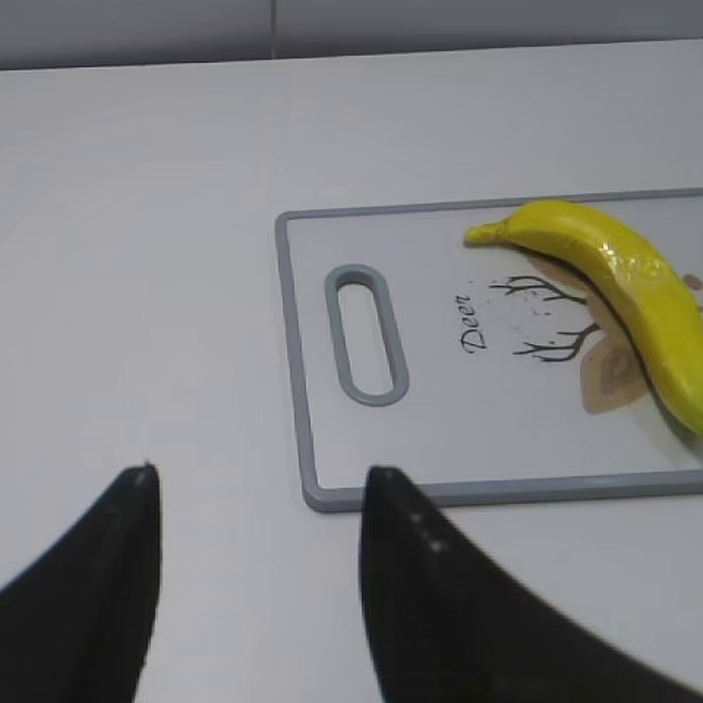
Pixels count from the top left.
1. How far forward must the end effector still travel before its fingertips come level with the pale grey handle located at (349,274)? Report lengths in cm. Leave out the unit.
35.8
2. Does the TCP fall short of the plastic banana after 60 cm along its heading?
No
3. distance left right from fingers to the plastic banana? Report lengths in cm. Leave out the unit. Use signs: + is right.
+22.1
4. how far left-right is the cutting board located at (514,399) relative to the hand
Report lengths in cm. Leave out the unit. Use signs: + is right.
+14.6
5. side-to-side offset of the pale grey handle from fingertips
Report lengths in cm. Leave out the unit. Count right as positive.
+6.3
6. how far till the fingertips are even with the cutting board
Report lengths in cm. Leave out the unit.
26.6
